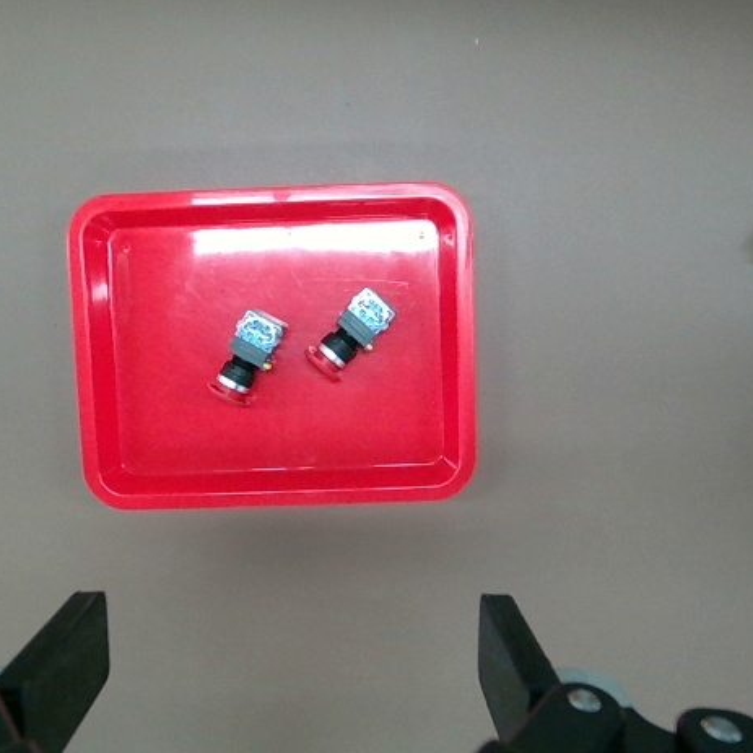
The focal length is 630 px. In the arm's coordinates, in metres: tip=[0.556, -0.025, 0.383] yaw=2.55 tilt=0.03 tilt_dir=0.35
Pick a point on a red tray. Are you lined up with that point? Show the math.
Red tray: pixel (169, 265)
Where the gripper would land: (331, 390)
Offset right in the image ≈ -0.137 m
Offset up in the image ≈ 0.113 m
Image right, in the arm's axes = (cos(yaw), sin(yaw)) = (cos(2.55), sin(2.55)) = (-0.830, 0.558)
Image up, in the arm's axes = (-sin(yaw), cos(yaw)) = (-0.558, -0.830)
Move = offset right × image right + offset up × image up = -0.137 × (-0.830, 0.558) + 0.113 × (-0.558, -0.830) = (0.051, -0.170) m
Target = tip + move = (0.556, -0.025) + (0.051, -0.170) = (0.607, -0.195) m
Distance to move = √(0.051² + (-0.170)²) = 0.177 m
Lined up (within 0.02 m)? 0.177 ≥ 0.02, so no
